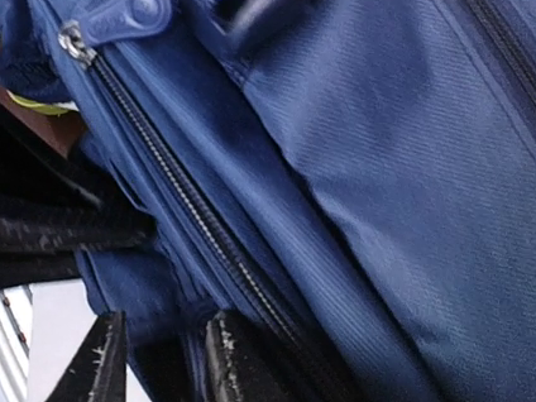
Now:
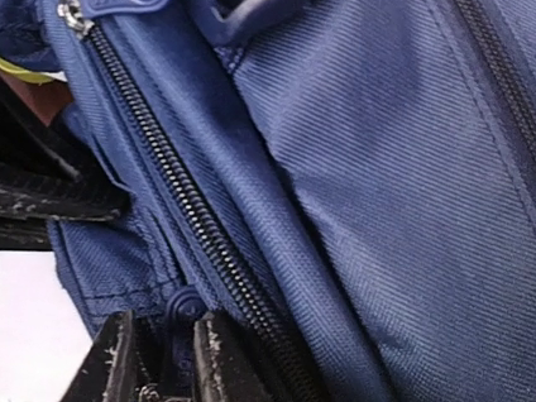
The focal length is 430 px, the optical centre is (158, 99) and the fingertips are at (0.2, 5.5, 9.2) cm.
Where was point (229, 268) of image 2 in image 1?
[247, 280]
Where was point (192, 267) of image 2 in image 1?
[210, 282]
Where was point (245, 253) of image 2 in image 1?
[263, 263]
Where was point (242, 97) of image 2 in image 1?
[253, 109]
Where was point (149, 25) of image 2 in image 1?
[152, 49]
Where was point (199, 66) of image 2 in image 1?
[205, 83]
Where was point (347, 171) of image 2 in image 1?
[366, 169]
